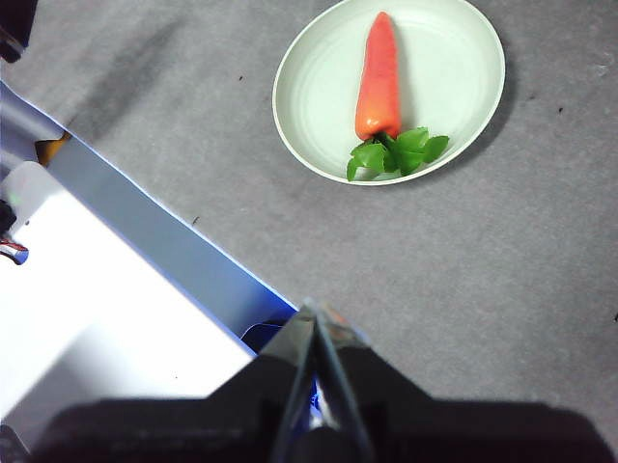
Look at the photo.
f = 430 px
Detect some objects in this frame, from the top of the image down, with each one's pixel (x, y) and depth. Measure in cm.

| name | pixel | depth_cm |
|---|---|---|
| light green plate | [452, 60] | 38.7 |
| orange toy carrot | [378, 109] | 35.3 |

